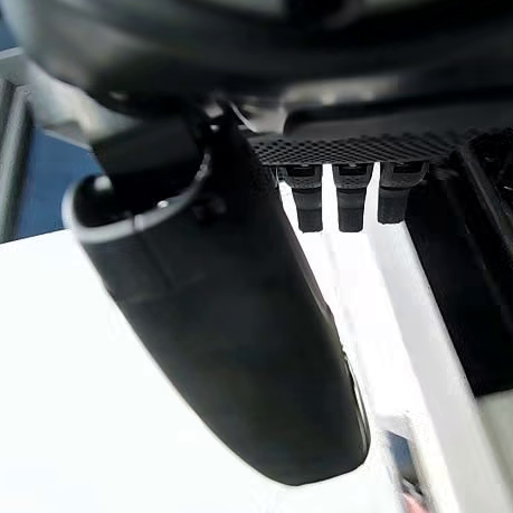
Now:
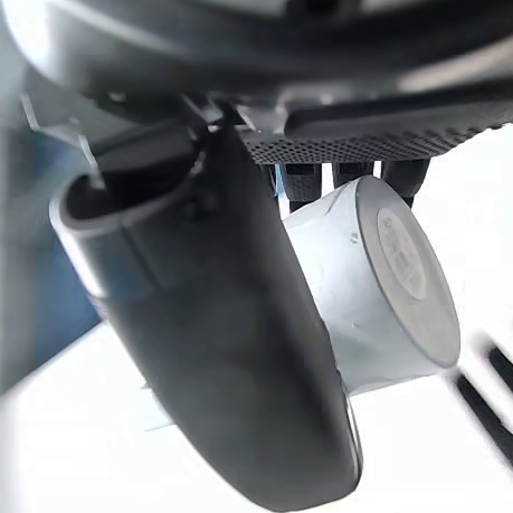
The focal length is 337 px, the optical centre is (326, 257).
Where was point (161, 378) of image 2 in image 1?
on the gripper
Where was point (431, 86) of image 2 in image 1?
on the gripper
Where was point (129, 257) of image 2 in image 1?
on the gripper
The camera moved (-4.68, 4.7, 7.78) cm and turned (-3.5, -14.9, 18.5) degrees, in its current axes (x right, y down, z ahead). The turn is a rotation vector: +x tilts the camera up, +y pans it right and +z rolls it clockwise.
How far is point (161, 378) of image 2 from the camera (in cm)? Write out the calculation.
Match in image 1: it moves with the camera, so can't triangulate
Depth ≈ 5.5 cm
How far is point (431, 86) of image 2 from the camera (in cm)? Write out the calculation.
Match in image 1: it moves with the camera, so can't triangulate
Depth ≈ 4.7 cm
